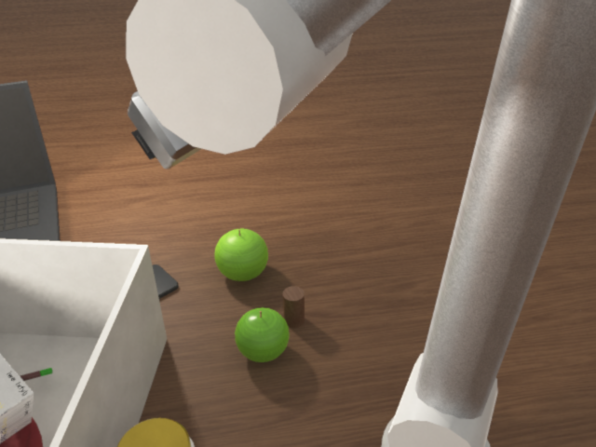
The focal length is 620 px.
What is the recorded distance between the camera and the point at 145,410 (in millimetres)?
779

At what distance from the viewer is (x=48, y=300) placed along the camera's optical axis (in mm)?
836

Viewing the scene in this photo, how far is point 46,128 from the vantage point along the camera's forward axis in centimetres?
138.3

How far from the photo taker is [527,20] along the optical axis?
375 millimetres

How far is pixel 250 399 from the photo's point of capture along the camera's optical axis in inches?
31.10

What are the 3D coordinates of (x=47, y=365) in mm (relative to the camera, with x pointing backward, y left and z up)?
(-836, 336, -191)

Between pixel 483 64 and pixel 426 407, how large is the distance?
1270 mm

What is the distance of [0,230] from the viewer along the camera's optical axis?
3.486 ft

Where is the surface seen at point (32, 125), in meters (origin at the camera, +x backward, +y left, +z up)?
(-1.116, 0.477, 0.177)

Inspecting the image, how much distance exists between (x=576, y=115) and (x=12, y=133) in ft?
3.28

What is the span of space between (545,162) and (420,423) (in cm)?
30.3

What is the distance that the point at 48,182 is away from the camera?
117.5cm

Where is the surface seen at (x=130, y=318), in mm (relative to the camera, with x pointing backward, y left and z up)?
(-721, 194, -111)

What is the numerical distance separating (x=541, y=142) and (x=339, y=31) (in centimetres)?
16.6

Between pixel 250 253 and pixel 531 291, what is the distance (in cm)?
43.6

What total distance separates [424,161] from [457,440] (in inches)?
29.63

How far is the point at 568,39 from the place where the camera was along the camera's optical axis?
364 millimetres

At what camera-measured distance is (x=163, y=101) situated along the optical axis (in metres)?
0.34
